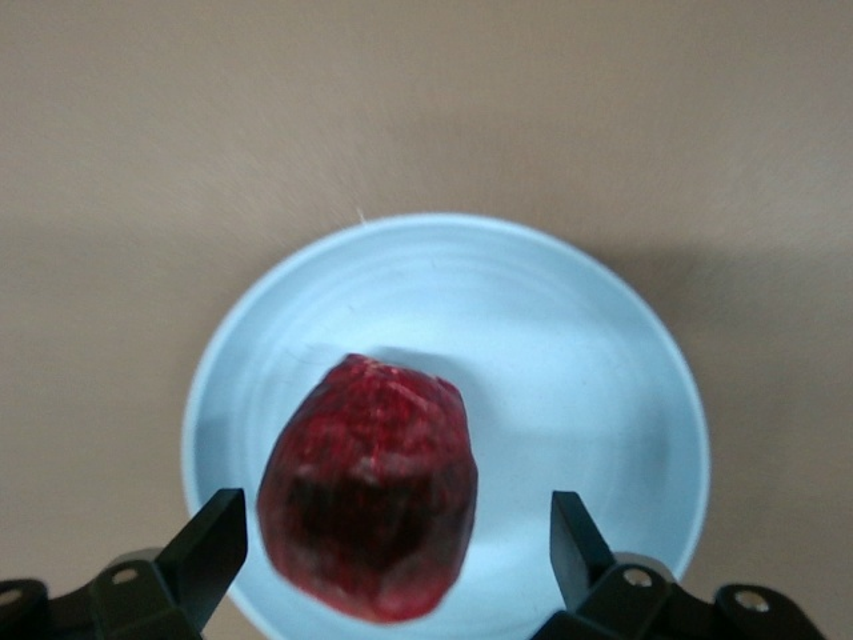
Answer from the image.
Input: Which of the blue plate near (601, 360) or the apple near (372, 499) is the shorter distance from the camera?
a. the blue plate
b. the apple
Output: b.
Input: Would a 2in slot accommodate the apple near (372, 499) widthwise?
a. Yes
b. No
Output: b.
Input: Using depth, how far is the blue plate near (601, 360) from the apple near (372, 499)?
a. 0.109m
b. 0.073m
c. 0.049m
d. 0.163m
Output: a.
